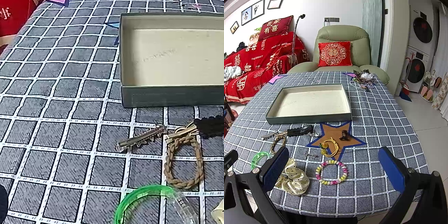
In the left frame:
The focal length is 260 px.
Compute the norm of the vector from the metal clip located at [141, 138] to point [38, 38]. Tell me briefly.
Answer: Around 12.4 in, point to point.
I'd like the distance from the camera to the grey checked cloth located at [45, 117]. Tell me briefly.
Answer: The grey checked cloth located at [45, 117] sits about 13.0 in away.
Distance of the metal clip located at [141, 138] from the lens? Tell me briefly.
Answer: It's about 11.4 in away.
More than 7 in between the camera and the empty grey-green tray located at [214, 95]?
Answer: Yes.
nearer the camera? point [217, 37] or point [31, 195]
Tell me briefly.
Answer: Point [31, 195] is nearer the lens.
